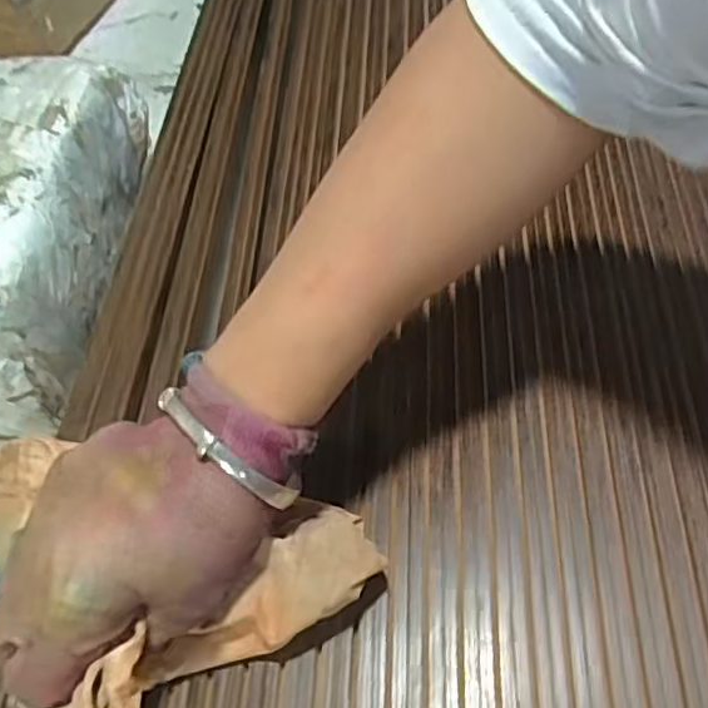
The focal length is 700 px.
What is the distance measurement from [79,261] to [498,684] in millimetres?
330

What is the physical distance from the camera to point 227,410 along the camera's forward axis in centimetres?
26.8

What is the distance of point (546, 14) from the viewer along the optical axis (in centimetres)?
25.0

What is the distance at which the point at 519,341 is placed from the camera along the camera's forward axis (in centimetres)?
39.5

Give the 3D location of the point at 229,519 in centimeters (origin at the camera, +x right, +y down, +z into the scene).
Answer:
(-4.4, 6.4, 26.8)

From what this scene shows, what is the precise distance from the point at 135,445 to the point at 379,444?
0.490 ft

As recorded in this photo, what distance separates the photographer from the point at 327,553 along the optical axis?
0.948 feet

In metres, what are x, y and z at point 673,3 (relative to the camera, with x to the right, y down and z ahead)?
(0.103, -0.108, 0.225)

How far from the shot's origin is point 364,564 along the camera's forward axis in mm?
289

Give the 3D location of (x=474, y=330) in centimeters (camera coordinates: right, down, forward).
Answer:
(7.1, -1.0, 39.7)

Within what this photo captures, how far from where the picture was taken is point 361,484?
38.9 cm

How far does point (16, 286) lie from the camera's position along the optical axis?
392 millimetres

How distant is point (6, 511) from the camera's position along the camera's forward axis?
340 mm

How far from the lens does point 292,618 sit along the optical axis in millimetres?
282

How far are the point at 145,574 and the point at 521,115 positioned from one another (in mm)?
210

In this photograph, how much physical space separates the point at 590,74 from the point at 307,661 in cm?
25.6
